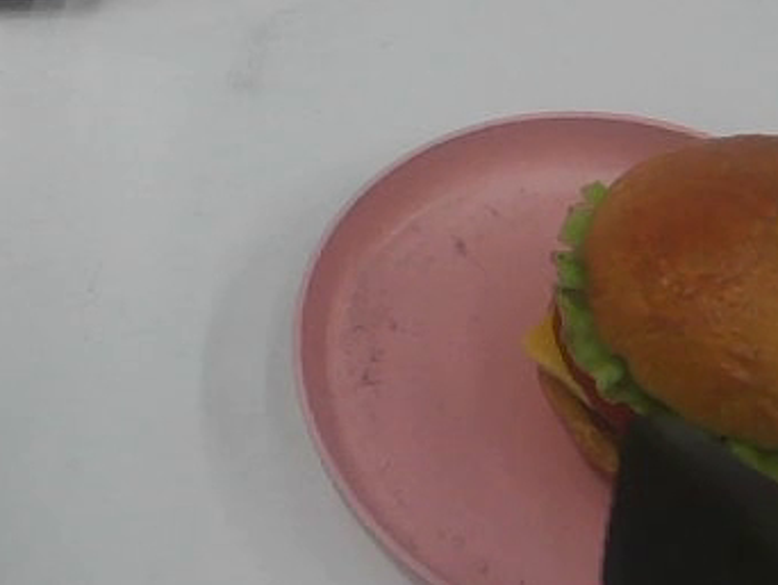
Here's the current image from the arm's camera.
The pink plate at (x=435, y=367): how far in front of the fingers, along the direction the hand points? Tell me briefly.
Approx. 247 millimeters.
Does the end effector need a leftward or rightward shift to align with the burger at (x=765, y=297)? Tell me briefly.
Looks like right.
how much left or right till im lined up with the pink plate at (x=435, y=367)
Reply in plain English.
58 millimeters to the right to line up with the pink plate at (x=435, y=367).
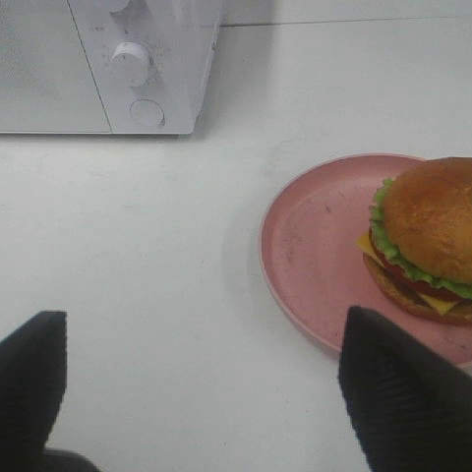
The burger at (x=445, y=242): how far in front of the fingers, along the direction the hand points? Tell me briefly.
Approx. 187 millimeters.
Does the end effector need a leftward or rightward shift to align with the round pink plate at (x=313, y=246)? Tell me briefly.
Looks like right.
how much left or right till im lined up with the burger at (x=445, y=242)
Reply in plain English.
160 millimeters to the right to line up with the burger at (x=445, y=242).
